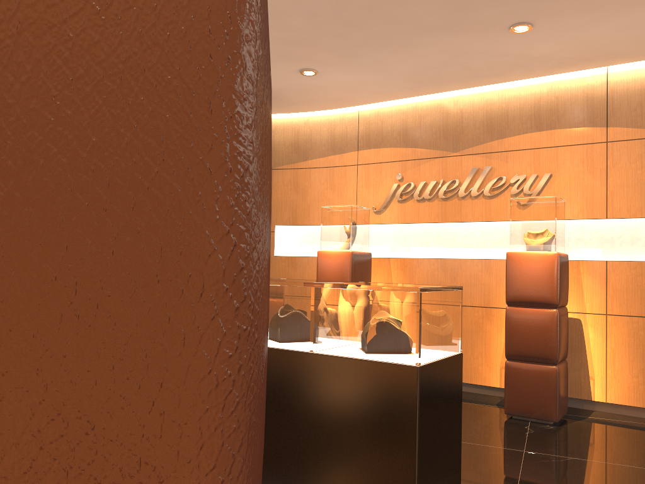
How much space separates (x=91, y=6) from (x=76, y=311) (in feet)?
0.45

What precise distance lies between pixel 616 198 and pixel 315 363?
386 centimetres

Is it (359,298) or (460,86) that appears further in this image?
(460,86)

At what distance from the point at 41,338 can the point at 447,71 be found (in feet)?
19.1

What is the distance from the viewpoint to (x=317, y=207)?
719 cm

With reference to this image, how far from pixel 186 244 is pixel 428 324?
2.59 meters

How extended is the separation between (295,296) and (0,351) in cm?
284

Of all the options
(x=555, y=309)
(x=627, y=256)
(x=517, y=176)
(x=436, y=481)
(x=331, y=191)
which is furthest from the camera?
(x=331, y=191)

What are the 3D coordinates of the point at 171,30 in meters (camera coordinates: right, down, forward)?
(-0.07, -0.10, 0.26)

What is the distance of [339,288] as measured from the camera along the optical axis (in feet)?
9.57

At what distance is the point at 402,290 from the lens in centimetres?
272

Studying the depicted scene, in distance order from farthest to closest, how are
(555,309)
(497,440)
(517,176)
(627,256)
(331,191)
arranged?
(331,191) → (517,176) → (627,256) → (555,309) → (497,440)

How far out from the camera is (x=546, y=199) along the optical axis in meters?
4.96

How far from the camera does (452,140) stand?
6.28 m

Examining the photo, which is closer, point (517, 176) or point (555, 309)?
point (555, 309)

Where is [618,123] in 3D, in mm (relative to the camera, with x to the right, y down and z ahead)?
(2847, -1135, 5366)

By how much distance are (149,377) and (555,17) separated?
16.0ft

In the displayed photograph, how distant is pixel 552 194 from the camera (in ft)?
18.6

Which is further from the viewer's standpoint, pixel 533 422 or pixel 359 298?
pixel 533 422

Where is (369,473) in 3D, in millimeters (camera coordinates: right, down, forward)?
(231, 1141, 2754)

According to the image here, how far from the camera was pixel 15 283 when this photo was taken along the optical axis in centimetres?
24

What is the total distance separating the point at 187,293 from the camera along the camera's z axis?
26 cm

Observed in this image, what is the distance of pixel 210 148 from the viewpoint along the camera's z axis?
26 centimetres
